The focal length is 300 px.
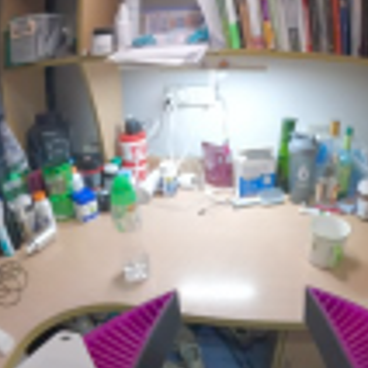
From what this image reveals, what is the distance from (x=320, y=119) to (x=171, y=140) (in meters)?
0.596

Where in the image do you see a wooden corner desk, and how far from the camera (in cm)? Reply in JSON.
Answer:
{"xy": [220, 268], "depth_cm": 66.6}

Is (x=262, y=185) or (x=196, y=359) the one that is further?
(x=196, y=359)

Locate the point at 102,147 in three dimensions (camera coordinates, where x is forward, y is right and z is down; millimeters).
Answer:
(1006, -281, -121)

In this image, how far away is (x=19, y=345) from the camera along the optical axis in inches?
18.07

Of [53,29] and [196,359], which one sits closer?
[53,29]

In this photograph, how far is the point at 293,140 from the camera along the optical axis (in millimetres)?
852

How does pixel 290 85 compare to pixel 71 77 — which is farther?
pixel 71 77

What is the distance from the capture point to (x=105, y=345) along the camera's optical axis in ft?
0.342

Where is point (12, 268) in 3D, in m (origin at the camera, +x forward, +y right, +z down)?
(0.662, -0.453, 0.214)

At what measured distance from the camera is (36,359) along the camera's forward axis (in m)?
0.084

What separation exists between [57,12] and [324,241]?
1.285 metres

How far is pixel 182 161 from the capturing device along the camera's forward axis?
111.1 cm

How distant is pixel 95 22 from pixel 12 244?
680 millimetres

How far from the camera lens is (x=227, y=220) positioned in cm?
85.8

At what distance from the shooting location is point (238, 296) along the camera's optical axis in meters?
0.582

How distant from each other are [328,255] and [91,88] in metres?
0.796

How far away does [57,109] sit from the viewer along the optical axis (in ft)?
4.156

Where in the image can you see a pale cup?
(331,238)
